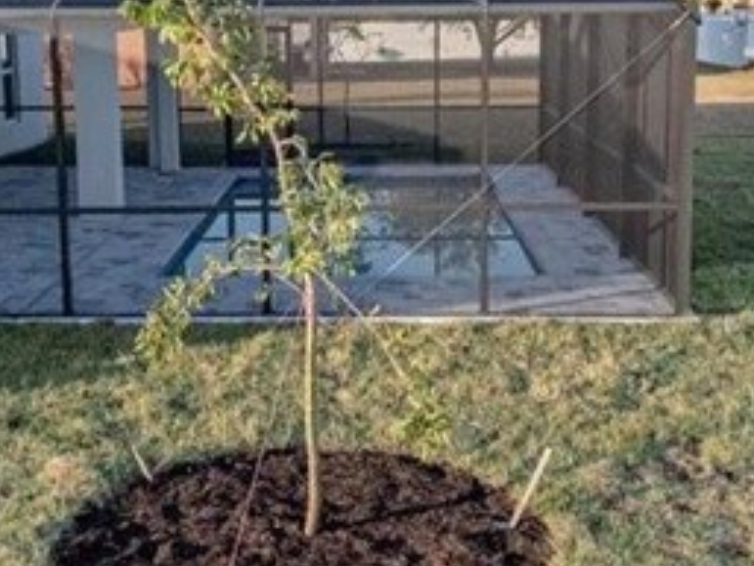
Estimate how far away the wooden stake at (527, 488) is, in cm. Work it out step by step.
Edge pixels: (551, 447), (509, 530)
True size ~ 39.1 cm
Size in the image = sqrt((551 - 509)**2 + (530 - 447)**2) = 93 px
Focal length ~ 1160 px
Depth = focal length * true size / size in the image = 1160 * 39.1 / 93 = 487.7 cm
